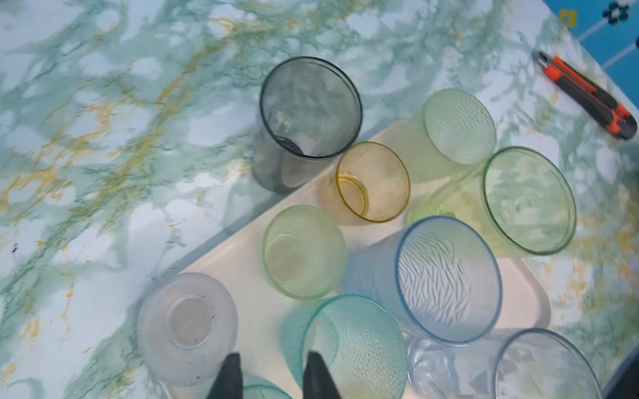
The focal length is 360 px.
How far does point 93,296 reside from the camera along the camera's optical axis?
1.048 ft

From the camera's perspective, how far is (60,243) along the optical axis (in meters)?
0.319

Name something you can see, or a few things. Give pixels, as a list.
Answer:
- smooth smoky grey tumbler (309, 114)
- clear dimpled tumbler (187, 328)

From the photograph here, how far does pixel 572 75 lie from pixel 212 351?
589 mm

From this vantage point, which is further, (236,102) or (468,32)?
(468,32)

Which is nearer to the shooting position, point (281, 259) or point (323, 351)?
point (323, 351)

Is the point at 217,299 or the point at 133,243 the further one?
the point at 133,243

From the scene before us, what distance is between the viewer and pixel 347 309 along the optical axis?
27.2cm

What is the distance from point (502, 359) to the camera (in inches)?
10.69

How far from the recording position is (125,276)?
0.331 meters

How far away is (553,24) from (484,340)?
52.5 cm

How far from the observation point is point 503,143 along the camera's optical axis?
1.671 ft

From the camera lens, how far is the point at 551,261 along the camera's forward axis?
0.484 metres

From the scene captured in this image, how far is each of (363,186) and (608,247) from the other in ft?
1.172

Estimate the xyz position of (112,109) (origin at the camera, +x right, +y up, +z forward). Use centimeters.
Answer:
(-22.5, 9.1, 36.0)

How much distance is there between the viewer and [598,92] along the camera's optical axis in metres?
0.560

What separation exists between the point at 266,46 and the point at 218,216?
0.687 ft

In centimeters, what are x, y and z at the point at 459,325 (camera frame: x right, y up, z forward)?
(9.7, -8.2, 28.5)
